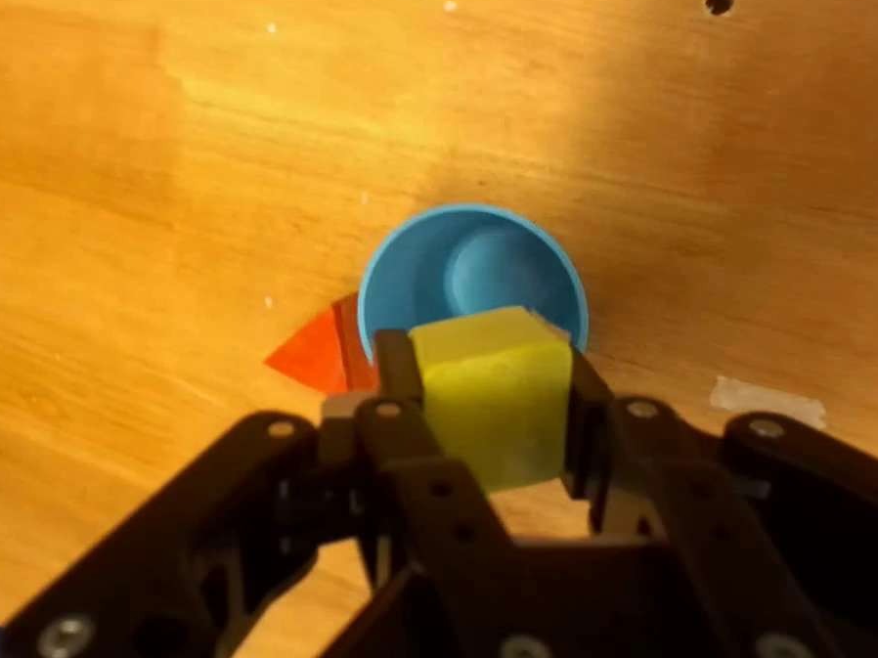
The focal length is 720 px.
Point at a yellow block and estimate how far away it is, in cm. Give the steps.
Location: (496, 411)
Edges: (485, 312), (517, 487)
Span in pixels = sqrt((517 - 485)**2 + (487 - 312)**2) = 178 px
Physical span ~ 3.9 cm
Depth = focal length * physical span / span in pixels = 720 * 3.9 / 178 = 15.8 cm
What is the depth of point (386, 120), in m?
0.331
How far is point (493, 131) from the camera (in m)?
0.312
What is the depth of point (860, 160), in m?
0.261
